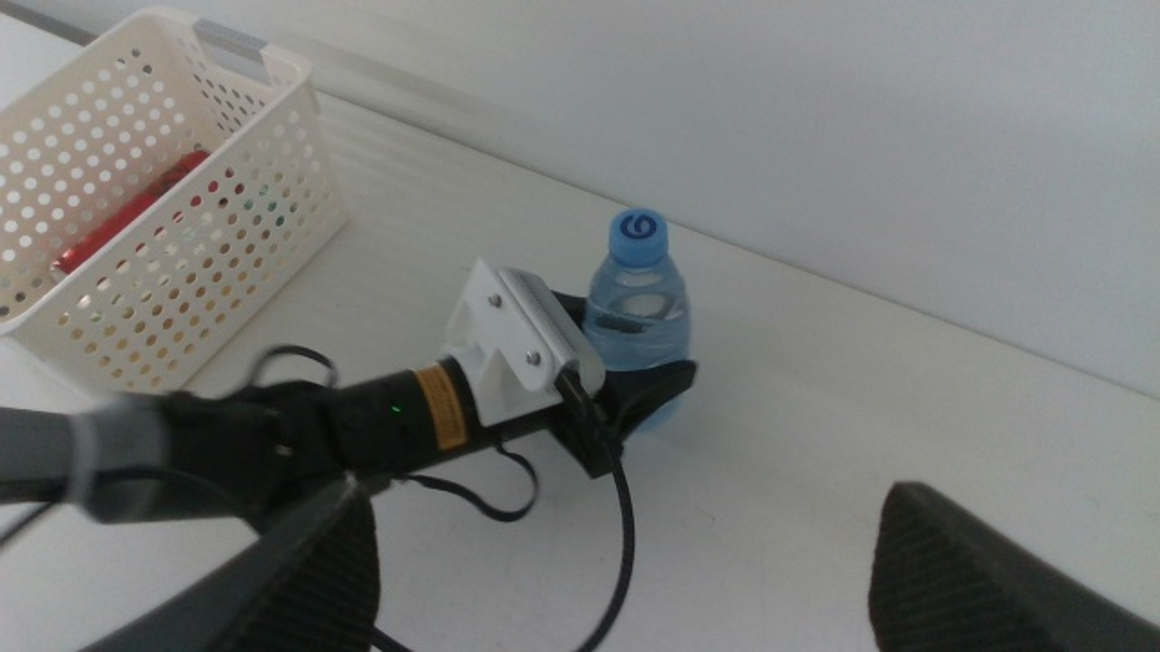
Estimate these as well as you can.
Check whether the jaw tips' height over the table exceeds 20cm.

yes

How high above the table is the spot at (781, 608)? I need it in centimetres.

approx. 0.0cm

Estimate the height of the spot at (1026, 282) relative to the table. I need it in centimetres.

approx. 7.2cm

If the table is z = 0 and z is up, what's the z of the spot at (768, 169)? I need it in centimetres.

approx. 9.1cm

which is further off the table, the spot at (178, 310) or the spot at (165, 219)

the spot at (165, 219)

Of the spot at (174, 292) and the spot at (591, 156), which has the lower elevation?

the spot at (591, 156)

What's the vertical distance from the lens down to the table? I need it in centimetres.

approx. 50.0cm

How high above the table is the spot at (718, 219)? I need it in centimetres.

approx. 2.0cm

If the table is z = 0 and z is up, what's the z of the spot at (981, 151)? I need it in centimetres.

approx. 16.4cm

